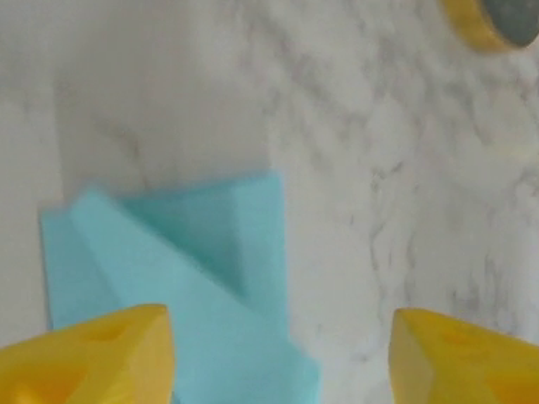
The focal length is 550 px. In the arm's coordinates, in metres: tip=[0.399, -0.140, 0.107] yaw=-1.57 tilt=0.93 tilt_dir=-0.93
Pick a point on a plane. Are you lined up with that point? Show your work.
Plane: pixel (208, 279)
Where the gripper would land if it went straight down: (48, 260)
Error right in the image: about 0.047 m
Error up in the image: about -0.011 m
Image right, in the arm's axes = (cos(yaw), sin(yaw)) = (cos(-1.57), sin(-1.57)) = (0.001, -1.000)
Image up, in the arm's axes = (-sin(yaw), cos(yaw)) = (1.000, 0.001)
Move = error right * image right + error up * image up = 0.047 * (0.001, -1.000) + (-0.011) * (1.000, 0.001) = (-0.011, -0.047) m
Goal = tip + move = (0.399, -0.140) + (-0.011, -0.047) = (0.388, -0.187) m
Length of the move = sqrt((-0.011)^2 + (-0.047)^2) = 0.048 m
Lined up (within 0.02 m)? 0.048 >= 0.02, so no
